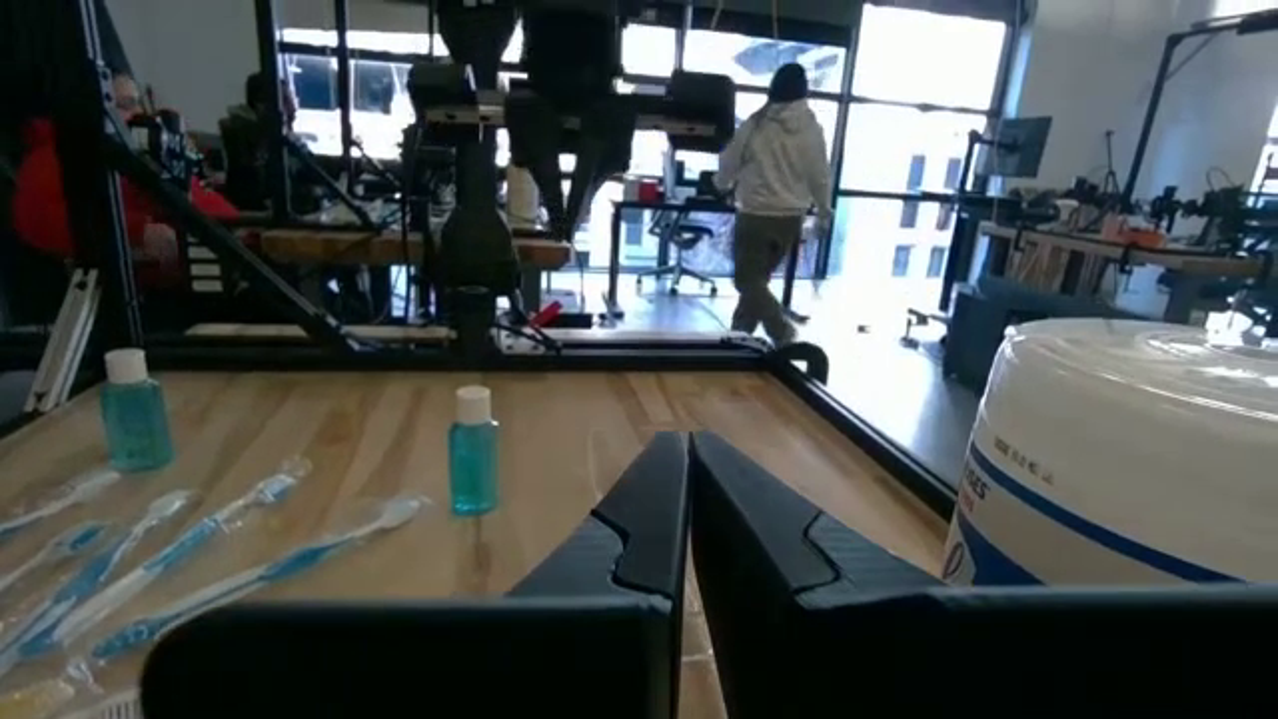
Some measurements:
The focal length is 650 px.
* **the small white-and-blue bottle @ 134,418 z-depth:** 47 cm
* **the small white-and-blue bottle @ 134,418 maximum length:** 9 cm
